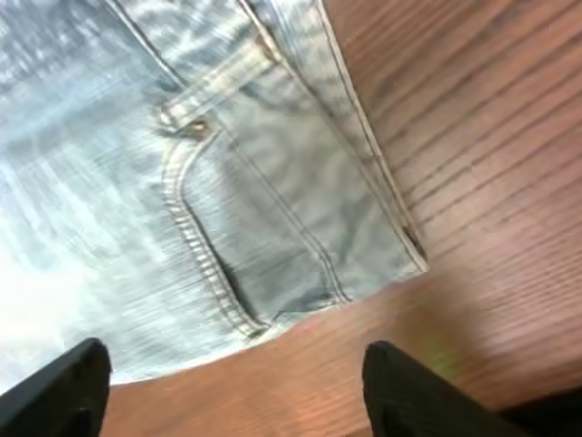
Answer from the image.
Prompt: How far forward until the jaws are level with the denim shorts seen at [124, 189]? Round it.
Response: About 0.10 m, forward only.

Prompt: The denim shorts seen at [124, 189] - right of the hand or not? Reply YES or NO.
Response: NO

